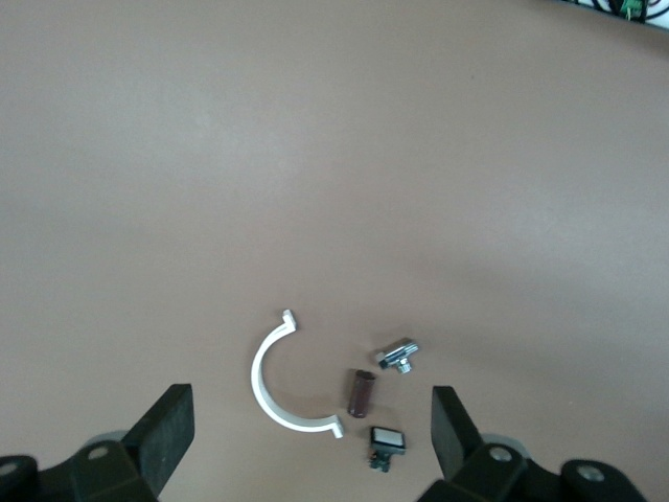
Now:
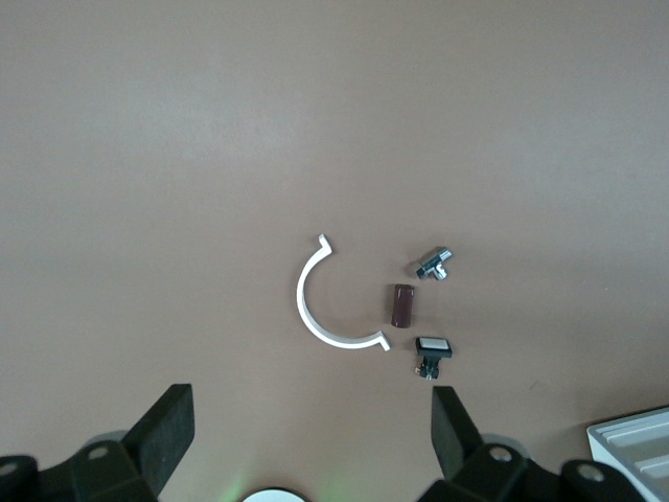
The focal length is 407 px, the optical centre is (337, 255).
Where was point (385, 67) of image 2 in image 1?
[374, 152]
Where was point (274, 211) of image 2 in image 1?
[241, 279]
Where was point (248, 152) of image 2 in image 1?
[222, 215]
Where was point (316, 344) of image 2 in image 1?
[266, 422]
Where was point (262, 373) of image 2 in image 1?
[206, 443]
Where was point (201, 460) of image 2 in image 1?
out of view
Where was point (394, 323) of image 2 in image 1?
[350, 410]
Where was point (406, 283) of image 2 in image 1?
[367, 371]
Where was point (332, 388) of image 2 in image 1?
[278, 468]
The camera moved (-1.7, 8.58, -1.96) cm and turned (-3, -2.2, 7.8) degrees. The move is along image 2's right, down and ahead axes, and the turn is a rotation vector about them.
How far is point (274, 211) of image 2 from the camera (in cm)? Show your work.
In image 1: (241, 279)
Lens distortion: small
Without the rotation = (241, 279) rotated by (3, 2.2, -7.8) degrees = (260, 269)
Shift in y = 269 − 211 = 58 px
Pixels from centre = 269 − 255 = 14 px
Depth = (focal length × move down − pixels from centre × move ahead) / shift = (407 × 8.58 − 14 × (-1.96)) / 58 = (3492.06 − (-27.44)) / 58 = 3519.5 / 58 = 60.7 cm
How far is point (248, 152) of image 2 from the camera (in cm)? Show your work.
In image 1: (222, 215)
Lens distortion: small
Without the rotation = (222, 215) rotated by (3, 2.2, -7.8) degrees = (232, 209)
Shift in y = 209 − 152 = 57 px
Pixels from centre = 209 − 255 = -46 px
Depth = (focal length × move down − pixels from centre × move ahead) / shift = (407 × 8.58 − (-46) × (-1.96)) / 57 = (3492.06 − 90.16) / 57 = 3401.9 / 57 = 59.7 cm
